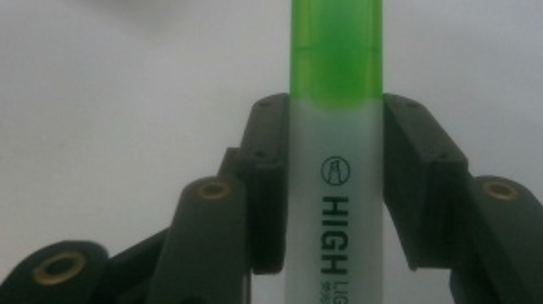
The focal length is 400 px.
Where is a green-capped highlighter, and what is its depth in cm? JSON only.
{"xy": [334, 268], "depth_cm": 7.9}
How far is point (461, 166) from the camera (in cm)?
7.0
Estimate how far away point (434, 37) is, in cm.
19.3
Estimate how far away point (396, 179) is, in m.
0.08
